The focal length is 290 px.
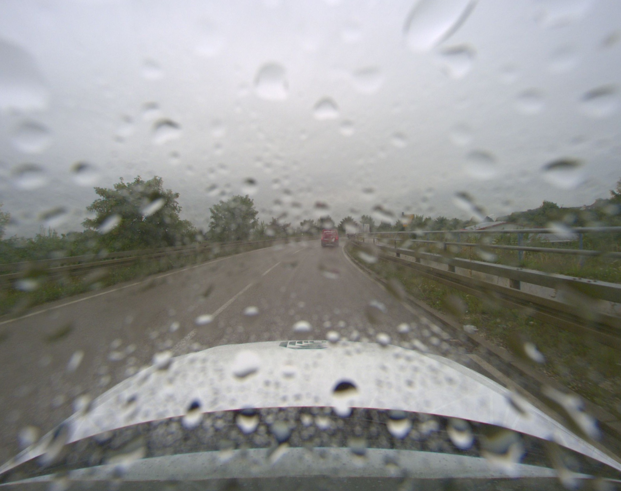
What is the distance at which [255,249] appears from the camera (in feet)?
85.3

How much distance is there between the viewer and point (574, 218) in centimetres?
7984

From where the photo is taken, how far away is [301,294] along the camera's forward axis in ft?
23.6

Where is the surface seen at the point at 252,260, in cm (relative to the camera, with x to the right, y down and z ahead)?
(-330, 83, 1613)

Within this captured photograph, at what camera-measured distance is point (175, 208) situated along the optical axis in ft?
61.7

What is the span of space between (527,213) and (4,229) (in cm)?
10131

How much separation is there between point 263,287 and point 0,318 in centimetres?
540

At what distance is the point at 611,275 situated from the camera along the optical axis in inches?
265

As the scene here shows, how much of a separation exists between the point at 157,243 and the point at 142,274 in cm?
953

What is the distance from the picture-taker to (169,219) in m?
16.6

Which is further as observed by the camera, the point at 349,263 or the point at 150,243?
the point at 150,243

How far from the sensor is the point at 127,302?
20.8ft

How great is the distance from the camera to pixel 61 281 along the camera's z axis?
772 cm

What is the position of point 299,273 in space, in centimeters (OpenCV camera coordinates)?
(-43, 102, 1102)

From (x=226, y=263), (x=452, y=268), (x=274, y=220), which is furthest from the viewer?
(x=274, y=220)

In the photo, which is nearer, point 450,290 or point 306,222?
point 450,290

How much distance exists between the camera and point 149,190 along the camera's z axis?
56.4 feet

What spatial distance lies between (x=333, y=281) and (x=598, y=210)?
35742mm

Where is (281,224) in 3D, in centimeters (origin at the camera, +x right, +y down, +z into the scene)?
(-534, -372, 5091)

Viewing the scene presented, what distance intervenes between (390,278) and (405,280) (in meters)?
0.60

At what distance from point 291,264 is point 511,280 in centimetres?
1037

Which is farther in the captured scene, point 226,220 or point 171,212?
point 226,220

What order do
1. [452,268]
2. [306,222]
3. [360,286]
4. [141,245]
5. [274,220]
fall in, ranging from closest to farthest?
[452,268] → [360,286] → [141,245] → [274,220] → [306,222]
